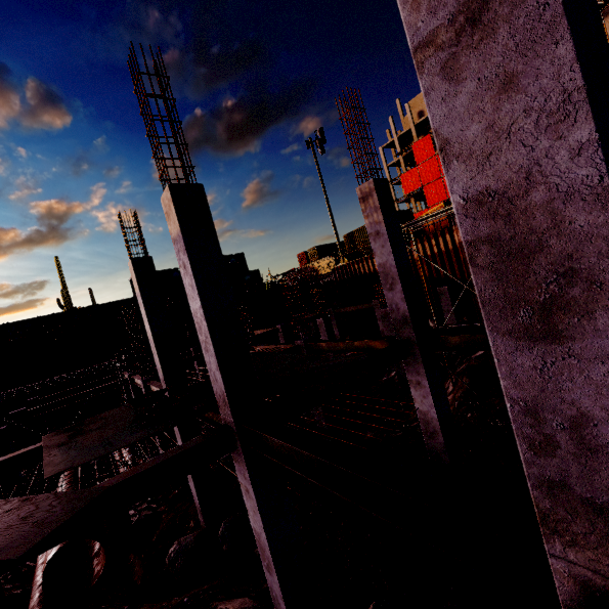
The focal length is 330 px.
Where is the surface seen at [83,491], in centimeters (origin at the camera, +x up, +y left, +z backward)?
(-255, 302, -446)

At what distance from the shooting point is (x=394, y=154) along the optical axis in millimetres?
70111

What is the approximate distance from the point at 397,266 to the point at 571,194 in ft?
23.0

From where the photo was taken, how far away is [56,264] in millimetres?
35562

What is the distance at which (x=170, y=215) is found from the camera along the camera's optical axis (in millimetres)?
5519

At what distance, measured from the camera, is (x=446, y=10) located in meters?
1.54

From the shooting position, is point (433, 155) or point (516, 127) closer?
point (516, 127)

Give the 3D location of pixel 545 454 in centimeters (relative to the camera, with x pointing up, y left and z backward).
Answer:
(-76, -121, -169)

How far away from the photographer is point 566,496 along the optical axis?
1659 mm

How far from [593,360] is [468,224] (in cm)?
81

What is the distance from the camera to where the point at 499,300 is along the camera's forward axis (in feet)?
5.49

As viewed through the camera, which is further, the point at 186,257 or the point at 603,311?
the point at 186,257

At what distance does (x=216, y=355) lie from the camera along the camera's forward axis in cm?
537

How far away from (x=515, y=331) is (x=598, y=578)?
1.25 m

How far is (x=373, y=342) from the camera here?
9.87 metres

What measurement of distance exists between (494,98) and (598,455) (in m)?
1.67

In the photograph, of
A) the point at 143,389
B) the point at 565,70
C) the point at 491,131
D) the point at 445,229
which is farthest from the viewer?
the point at 445,229

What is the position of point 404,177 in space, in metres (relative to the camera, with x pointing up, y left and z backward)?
(24.47, -19.23, -63.03)

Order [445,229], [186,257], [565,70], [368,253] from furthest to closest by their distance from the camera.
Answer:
[368,253], [445,229], [186,257], [565,70]

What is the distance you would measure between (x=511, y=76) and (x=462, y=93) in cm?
21

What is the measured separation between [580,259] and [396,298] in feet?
23.5

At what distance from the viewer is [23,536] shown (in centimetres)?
368

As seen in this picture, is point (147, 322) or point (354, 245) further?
point (354, 245)
